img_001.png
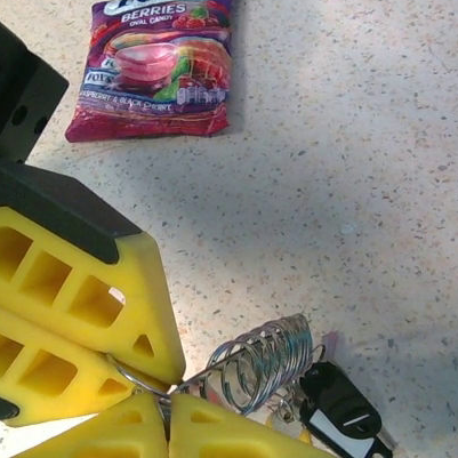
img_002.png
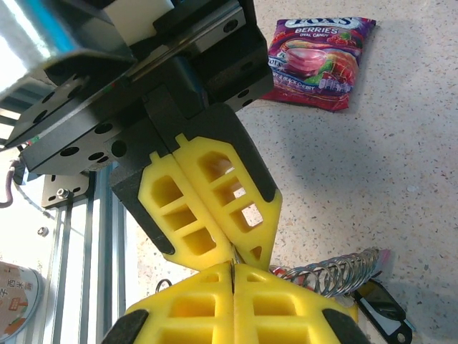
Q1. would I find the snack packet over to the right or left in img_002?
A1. Right

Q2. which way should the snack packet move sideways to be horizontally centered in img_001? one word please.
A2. Right

